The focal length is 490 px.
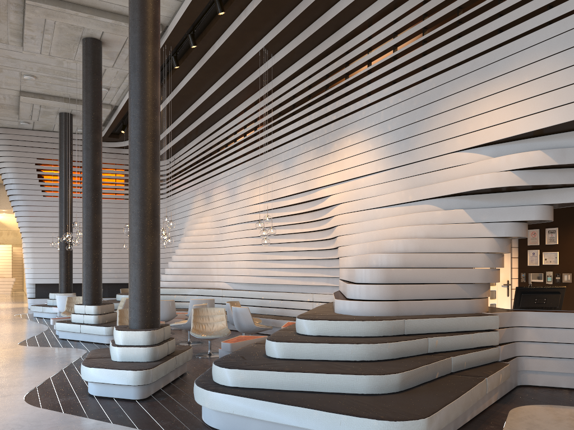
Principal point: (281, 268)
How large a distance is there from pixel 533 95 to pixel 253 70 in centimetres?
654

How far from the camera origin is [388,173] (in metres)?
7.22

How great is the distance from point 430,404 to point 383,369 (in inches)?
22.0

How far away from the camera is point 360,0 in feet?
24.1

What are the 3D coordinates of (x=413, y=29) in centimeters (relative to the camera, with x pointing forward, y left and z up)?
(681, -182, 329)

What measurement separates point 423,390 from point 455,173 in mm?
3026

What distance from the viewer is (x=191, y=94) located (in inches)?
484

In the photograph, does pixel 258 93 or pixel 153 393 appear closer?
pixel 153 393

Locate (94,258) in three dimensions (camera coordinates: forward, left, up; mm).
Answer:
(9791, 3701, 188)

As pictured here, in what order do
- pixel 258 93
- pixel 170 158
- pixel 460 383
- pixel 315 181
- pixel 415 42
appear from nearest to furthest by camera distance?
pixel 460 383 → pixel 415 42 → pixel 315 181 → pixel 258 93 → pixel 170 158

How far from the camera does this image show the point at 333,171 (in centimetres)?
840

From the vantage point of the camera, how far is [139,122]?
5895 mm

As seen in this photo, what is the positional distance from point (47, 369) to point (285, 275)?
523 centimetres

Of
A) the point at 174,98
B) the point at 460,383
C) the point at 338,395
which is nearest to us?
the point at 338,395

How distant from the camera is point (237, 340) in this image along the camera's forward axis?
738cm

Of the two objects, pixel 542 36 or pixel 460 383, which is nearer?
pixel 460 383

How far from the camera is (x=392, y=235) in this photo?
6591 millimetres

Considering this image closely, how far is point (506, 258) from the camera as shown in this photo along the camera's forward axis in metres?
8.43

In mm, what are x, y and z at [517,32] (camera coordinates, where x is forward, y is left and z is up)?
(5359, -2557, 2558)

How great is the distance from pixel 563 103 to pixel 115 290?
16.3 meters

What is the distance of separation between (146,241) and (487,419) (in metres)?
4.17

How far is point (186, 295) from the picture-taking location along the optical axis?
42.7ft

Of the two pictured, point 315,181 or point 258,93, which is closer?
point 315,181
